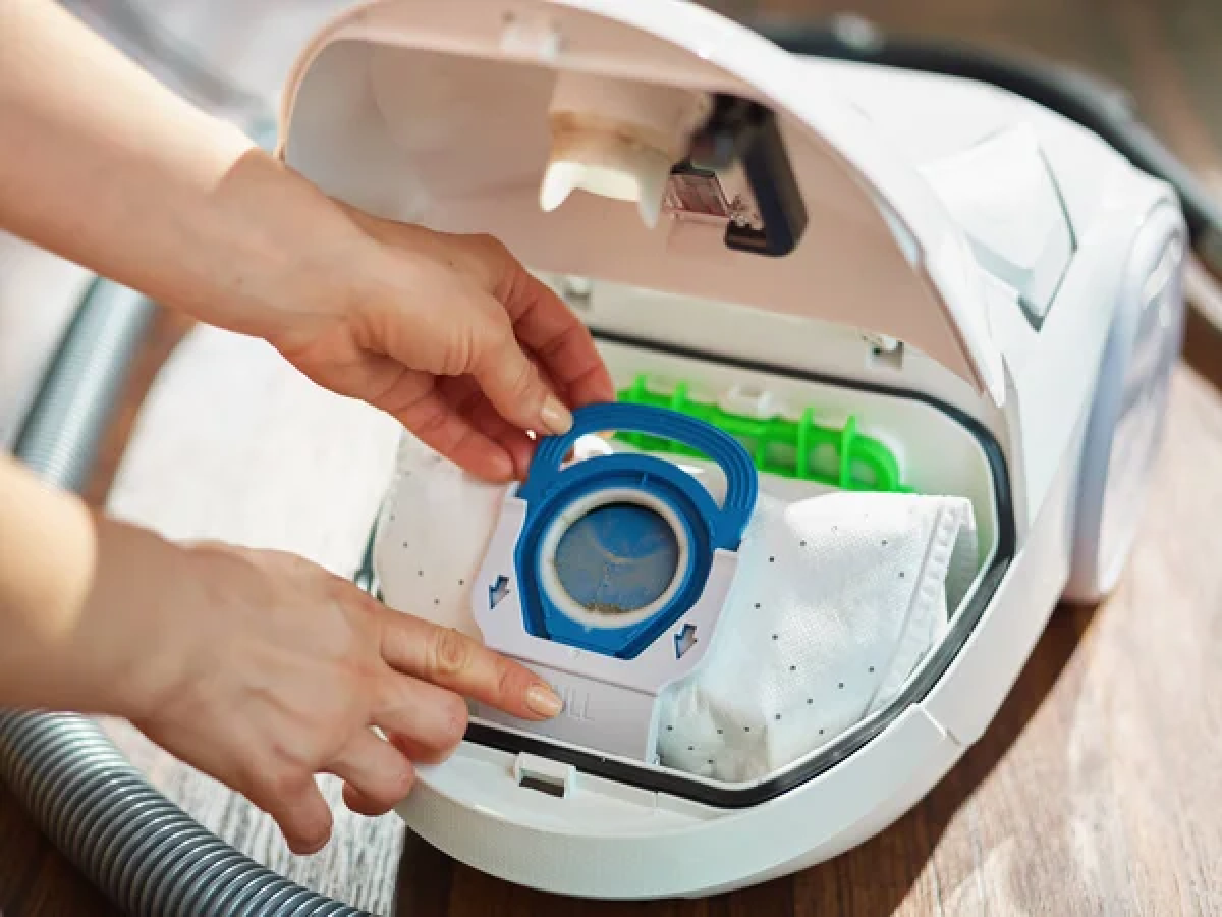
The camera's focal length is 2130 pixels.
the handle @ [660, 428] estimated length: 7.8 centimetres
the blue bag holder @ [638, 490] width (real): 7.8 centimetres
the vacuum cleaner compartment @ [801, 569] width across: 21.5 centimetres
